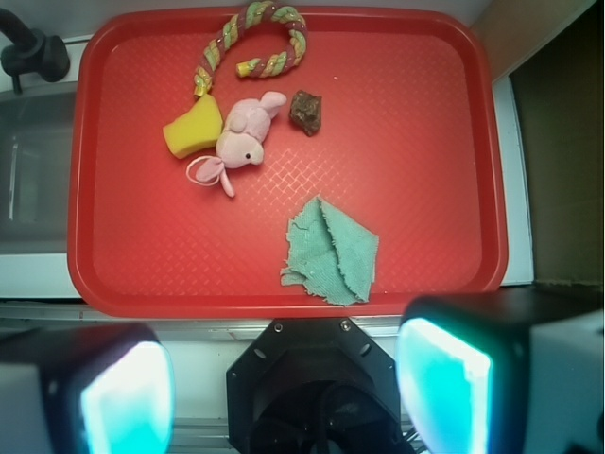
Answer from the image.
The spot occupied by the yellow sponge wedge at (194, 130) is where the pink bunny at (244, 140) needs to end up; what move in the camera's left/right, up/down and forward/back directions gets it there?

left by 4.5 centimeters, up by 1.2 centimeters, forward by 0.8 centimeters

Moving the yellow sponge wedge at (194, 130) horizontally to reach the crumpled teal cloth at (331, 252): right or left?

right

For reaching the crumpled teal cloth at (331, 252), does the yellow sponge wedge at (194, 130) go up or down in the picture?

down

